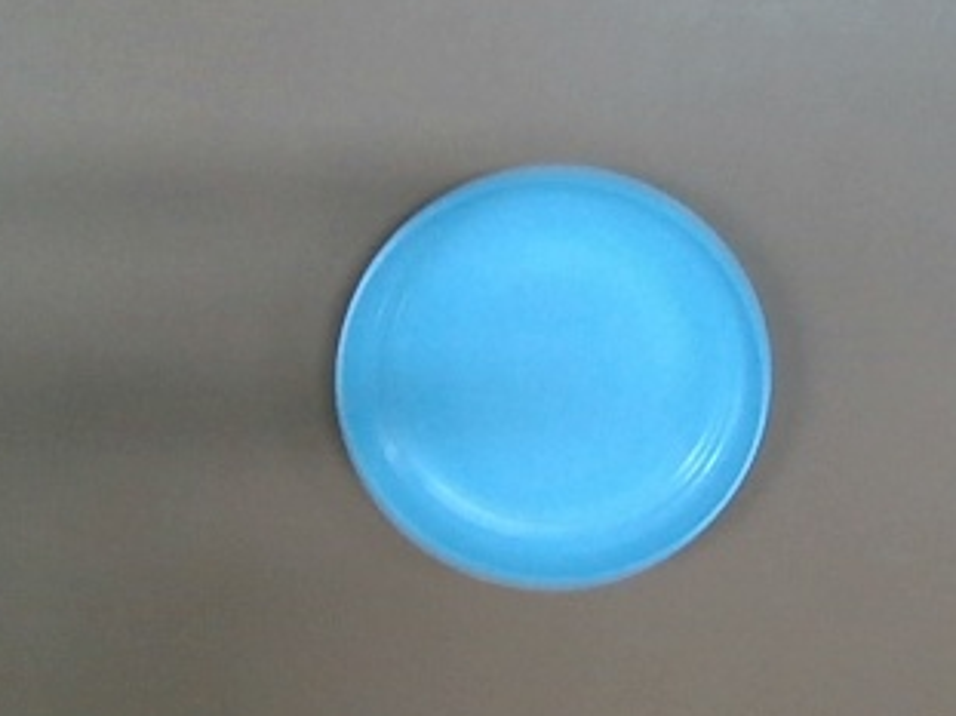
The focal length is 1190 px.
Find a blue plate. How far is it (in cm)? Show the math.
Pixel: (551, 345)
Edges: (336, 377), (770, 377)
Span in the image = 770 − 336 = 434 px
Physical span ≈ 19.8 cm
Depth = focal length × physical span ÷ span in the image = 1190 × 19.8 ÷ 434 = 54.3 cm
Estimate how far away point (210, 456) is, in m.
0.571
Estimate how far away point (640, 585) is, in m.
0.593
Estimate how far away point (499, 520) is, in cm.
57.4
